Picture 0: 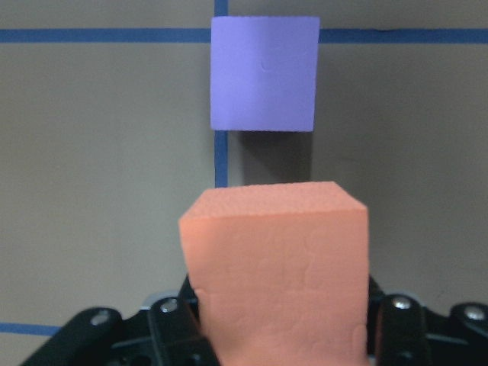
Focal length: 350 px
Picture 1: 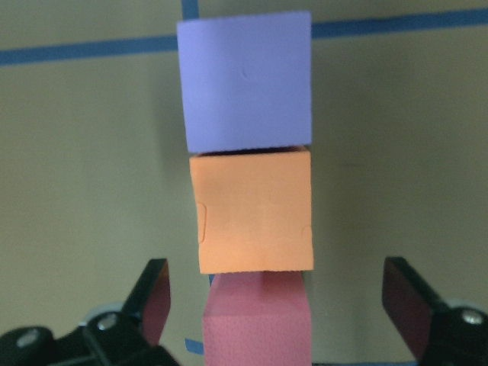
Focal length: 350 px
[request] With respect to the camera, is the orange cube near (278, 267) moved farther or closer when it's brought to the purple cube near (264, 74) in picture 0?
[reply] Farther.
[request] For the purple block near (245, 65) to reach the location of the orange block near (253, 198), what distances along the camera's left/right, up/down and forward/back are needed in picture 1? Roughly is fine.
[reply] Right: 4 mm / down: 63 mm / forward: 7 mm.
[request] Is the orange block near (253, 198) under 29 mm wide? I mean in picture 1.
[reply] No.
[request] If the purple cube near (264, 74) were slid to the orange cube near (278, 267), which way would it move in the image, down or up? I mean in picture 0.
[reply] Down.
